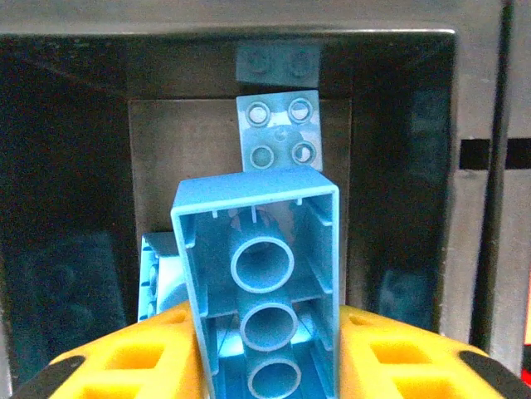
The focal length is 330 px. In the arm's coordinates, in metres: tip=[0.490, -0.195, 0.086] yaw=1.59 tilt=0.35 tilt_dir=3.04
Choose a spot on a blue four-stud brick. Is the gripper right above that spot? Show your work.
Blue four-stud brick: pixel (277, 132)
Spot straight below the gripper: (271, 320)
Error right in the picture: about 0.005 m
Error up in the picture: about 0.056 m
Picture right, in the arm's axes = (cos(yaw), sin(yaw)) = (cos(1.59), sin(1.59)) = (-0.019, 1.000)
Picture up, in the arm's axes = (-sin(yaw), cos(yaw)) = (-1.000, -0.019)
Move = error right * picture right + error up * picture up = 0.005 * (-0.019, 1.000) + 0.056 * (-1.000, -0.019) = (-0.056, 0.004) m
Goal = tip + move = (0.490, -0.195) + (-0.056, 0.004) = (0.434, -0.191) m
Length of the move = sqrt((-0.056)^2 + 0.004^2) = 0.056 m
Lined up (within 0.02 m)? 0.056 >= 0.02, so no
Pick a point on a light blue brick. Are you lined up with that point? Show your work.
Light blue brick: pixel (262, 249)
Spot straight below the gripper: (271, 320)
Error right in the picture: about -0.002 m
Error up in the picture: about 0.022 m
Picture right, in the arm's axes = (cos(yaw), sin(yaw)) = (cos(1.59), sin(1.59)) = (-0.019, 1.000)
Picture up, in the arm's axes = (-sin(yaw), cos(yaw)) = (-1.000, -0.019)
Move = error right * picture right + error up * picture up = -0.002 * (-0.019, 1.000) + 0.022 * (-1.000, -0.019) = (-0.022, -0.002) m
Goal = tip + move = (0.490, -0.195) + (-0.022, -0.002) = (0.468, -0.197) m
Length of the move = sqrt((-0.022)^2 + (-0.002)^2) = 0.022 m
Lined up (within 0.02 m)? 0.022 >= 0.02, so no
